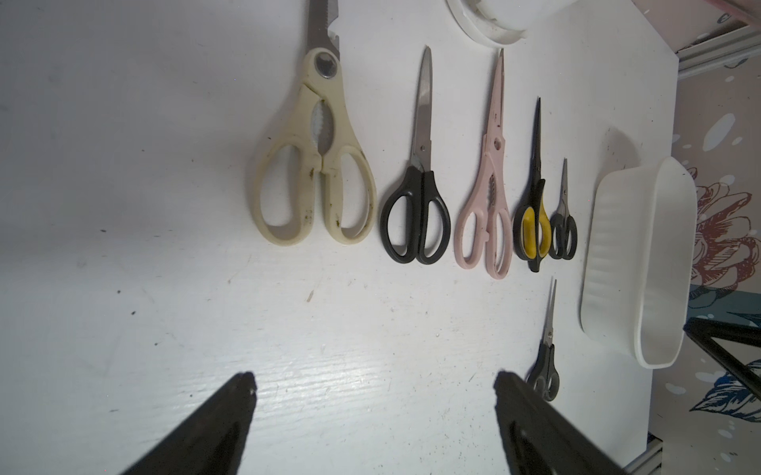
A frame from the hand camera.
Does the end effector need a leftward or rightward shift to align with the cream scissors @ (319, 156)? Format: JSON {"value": "left"}
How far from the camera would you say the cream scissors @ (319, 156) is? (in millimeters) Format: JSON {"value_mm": 173}
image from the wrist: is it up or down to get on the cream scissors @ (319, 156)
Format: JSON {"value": "up"}
